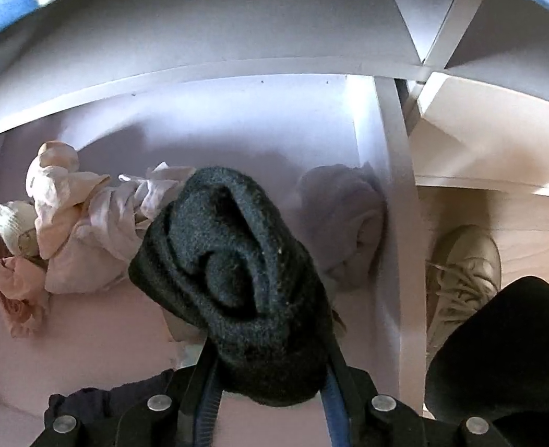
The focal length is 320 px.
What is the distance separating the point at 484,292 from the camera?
0.362 meters

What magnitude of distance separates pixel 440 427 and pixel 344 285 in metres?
0.181

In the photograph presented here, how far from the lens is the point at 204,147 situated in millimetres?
284

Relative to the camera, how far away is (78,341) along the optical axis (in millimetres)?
242

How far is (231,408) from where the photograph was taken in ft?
0.729

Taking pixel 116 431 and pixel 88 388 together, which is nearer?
pixel 116 431

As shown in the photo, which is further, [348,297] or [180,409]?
[348,297]

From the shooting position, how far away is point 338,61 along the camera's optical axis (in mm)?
205

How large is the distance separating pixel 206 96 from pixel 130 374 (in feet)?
0.872

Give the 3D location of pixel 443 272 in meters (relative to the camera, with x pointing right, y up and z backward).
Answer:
(0.228, -0.061, -0.387)

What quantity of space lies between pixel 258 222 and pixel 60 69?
10.56 inches

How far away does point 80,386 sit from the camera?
0.763ft

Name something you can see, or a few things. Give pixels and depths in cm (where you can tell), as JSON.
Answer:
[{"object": "shoe", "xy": [460, 272], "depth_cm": 37.6}, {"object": "rolled black sock", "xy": [234, 277], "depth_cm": 9.4}, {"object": "dark cloth", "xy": [105, 401]}, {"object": "lavender roll", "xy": [345, 226]}]

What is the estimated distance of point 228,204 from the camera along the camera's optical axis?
0.319ft

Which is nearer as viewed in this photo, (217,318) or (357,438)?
(357,438)

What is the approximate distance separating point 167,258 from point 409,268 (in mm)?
153

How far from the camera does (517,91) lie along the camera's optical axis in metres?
0.176

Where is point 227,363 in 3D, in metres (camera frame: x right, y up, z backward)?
(-0.015, -0.043, -0.094)
